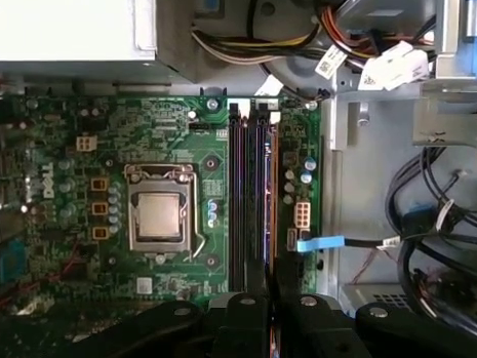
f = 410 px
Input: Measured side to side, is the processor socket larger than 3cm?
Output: Yes
